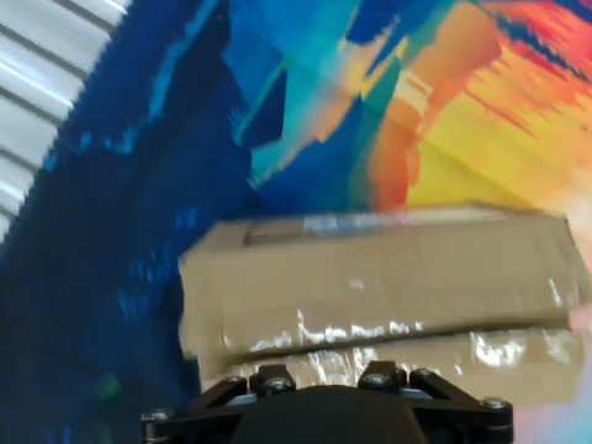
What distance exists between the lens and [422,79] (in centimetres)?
42.4

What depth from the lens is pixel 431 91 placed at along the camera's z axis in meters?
0.42

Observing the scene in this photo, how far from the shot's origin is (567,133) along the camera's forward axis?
430mm

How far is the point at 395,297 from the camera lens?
0.28 m

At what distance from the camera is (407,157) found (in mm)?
430

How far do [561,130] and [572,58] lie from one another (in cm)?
5.5

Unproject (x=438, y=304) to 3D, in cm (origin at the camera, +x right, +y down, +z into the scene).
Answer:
(7.1, 4.1, 27.4)

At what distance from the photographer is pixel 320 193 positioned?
0.43m

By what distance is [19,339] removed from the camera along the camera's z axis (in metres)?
0.44

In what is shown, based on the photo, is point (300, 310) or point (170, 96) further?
point (170, 96)

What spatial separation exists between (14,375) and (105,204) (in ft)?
0.50

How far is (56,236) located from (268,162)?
0.17 metres

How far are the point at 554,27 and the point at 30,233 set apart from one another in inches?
16.84

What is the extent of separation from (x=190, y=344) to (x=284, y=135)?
0.662 feet

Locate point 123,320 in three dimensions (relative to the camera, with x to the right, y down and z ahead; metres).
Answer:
(-0.133, 0.076, 0.441)

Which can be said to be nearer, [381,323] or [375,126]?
[381,323]

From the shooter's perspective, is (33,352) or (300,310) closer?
(300,310)

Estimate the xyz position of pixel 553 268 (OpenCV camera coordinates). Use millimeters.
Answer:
(131, 24, 277)

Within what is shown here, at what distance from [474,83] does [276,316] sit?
26.1 centimetres

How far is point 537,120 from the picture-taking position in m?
0.43

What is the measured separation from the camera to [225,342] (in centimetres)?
27.0
